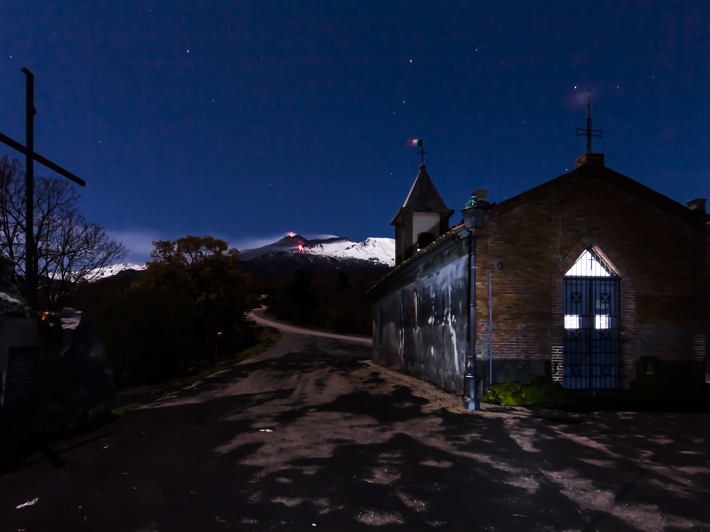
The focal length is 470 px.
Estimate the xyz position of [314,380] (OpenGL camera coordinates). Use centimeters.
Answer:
(-157, -445, -1819)

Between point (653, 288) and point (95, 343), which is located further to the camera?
point (653, 288)

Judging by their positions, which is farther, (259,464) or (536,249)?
(536,249)

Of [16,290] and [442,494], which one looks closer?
[442,494]

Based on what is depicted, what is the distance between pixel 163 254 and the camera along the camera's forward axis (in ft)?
119

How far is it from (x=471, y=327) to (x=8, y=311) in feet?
31.0

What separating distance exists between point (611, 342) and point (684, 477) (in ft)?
24.5

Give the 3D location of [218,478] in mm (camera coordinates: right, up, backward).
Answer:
(-1848, -2890, -6328)

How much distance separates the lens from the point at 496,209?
12.8m

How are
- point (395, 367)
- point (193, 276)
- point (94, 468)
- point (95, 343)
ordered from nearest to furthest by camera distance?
point (94, 468), point (95, 343), point (395, 367), point (193, 276)

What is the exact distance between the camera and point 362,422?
999cm

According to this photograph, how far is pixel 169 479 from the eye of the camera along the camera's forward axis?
6.33 metres

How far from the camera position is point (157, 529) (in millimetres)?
4770

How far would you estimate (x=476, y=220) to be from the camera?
38.0ft

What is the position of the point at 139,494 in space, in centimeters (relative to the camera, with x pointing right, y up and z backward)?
(-267, -284, -579)

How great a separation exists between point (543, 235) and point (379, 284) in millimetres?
13518

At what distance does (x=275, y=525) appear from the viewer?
4853 millimetres

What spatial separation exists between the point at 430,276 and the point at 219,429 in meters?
9.64

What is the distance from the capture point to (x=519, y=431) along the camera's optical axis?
901 cm

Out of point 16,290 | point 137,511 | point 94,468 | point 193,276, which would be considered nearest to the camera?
point 137,511

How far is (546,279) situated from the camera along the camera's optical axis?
42.1 feet

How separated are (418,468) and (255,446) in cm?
294

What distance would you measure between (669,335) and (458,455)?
9.28 meters
